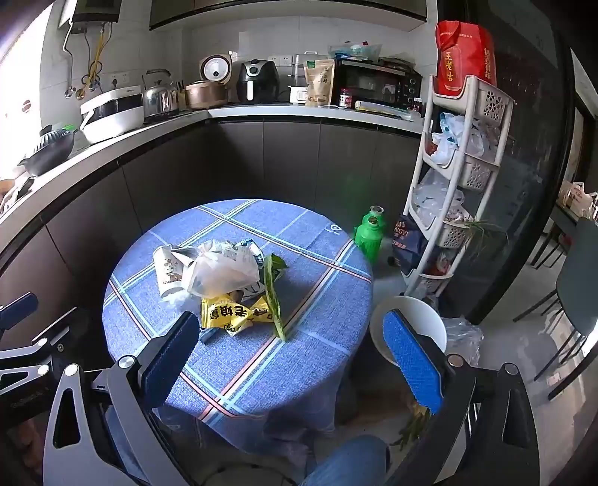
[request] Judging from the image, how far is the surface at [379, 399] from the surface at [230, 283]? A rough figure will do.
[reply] About 570mm apart.
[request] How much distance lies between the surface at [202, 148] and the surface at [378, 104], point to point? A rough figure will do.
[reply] They're about 1026mm apart.
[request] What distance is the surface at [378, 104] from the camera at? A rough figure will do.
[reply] I'd say 1049mm.
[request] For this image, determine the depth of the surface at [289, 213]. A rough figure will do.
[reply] About 609mm from the camera.
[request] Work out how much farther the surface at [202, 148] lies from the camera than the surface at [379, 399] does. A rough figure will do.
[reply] 564mm behind.
